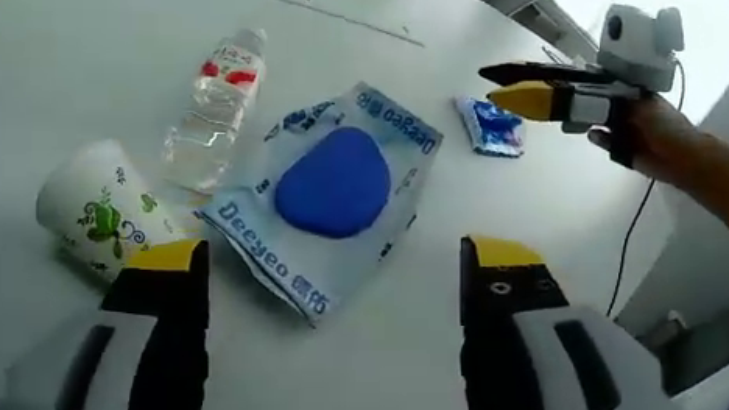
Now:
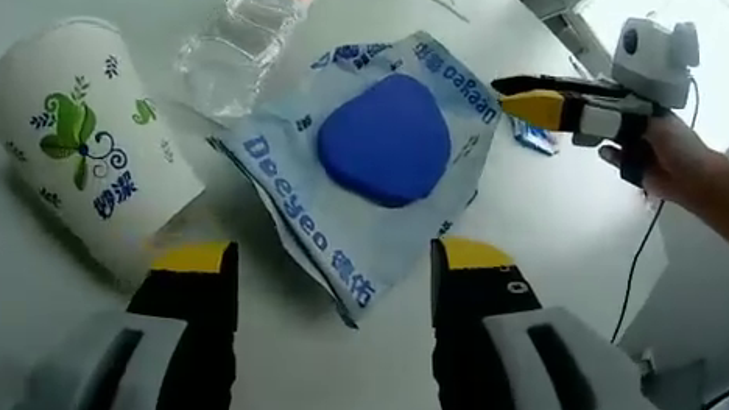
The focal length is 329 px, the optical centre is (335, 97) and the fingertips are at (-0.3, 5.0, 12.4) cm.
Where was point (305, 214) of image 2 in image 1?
[269, 252]
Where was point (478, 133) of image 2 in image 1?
[417, 165]
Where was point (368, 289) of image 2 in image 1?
[323, 300]
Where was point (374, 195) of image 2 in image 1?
[325, 231]
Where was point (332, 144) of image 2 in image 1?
[287, 198]
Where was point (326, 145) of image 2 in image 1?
[282, 200]
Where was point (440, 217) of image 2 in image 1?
[382, 240]
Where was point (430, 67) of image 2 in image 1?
[371, 113]
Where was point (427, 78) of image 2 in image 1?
[368, 124]
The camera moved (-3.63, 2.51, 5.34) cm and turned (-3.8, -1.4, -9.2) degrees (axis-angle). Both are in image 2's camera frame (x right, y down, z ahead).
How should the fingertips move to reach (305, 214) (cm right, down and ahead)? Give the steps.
In image 1: (269, 252)
Lens distortion: too large to triangulate
Depth by eye ≈ 13.3 cm
Right of the camera ≈ -1.3 cm
Down from the camera ≈ 5.0 cm
Offset = (right, down, depth) - fingertips = (-1.3, 5.0, 13.3) - (-0.3, 5.0, 12.4) = (-1.0, 0.0, 0.9) cm
Between the fingers? maybe
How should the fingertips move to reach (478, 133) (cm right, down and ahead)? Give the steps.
In image 1: (417, 165)
Lens distortion: too large to triangulate
Depth by eye ≈ 23.5 cm
Right of the camera ≈ 11.1 cm
Down from the camera ≈ 2.7 cm
Offset = (right, down, depth) - fingertips = (11.1, 2.7, 23.5) - (-0.3, 5.0, 12.4) = (11.4, -2.3, 11.1) cm
Between the fingers? no
